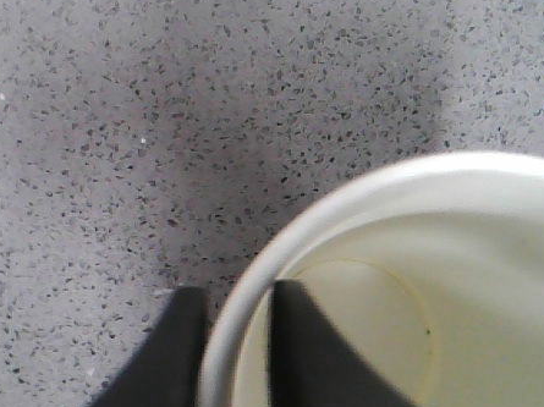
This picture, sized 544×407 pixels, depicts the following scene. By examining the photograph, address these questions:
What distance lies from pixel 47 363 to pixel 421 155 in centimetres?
15.5

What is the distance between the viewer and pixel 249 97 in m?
0.229

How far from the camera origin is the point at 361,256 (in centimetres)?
19.6

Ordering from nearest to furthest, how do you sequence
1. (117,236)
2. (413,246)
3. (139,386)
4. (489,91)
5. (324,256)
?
(139,386) → (413,246) → (324,256) → (117,236) → (489,91)

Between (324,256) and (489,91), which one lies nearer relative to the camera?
(324,256)

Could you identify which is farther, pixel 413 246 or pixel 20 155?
pixel 20 155

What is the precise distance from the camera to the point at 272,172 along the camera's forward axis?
0.226 metres

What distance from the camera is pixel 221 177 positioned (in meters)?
0.224

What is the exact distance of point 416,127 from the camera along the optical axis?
234 millimetres

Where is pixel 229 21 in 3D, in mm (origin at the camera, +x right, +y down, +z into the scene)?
(-17, -71, 232)

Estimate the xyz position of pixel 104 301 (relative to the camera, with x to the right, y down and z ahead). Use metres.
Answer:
(-0.059, 0.035, 0.214)

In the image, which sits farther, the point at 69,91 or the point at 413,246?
the point at 69,91

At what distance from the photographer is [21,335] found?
8.26 inches

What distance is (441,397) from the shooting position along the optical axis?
0.191 meters

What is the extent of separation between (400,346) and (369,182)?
0.411 feet

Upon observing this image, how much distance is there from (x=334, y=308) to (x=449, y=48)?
11.2 centimetres

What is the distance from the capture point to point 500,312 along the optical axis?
159 millimetres

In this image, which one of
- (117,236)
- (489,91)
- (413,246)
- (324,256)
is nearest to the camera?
(413,246)

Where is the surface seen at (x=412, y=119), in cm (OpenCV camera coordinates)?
(5.4, -3.2, 23.4)

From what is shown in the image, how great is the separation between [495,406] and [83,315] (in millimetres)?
133

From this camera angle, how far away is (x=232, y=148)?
226 millimetres

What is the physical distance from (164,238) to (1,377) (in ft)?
0.237

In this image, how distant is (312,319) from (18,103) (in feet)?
0.544
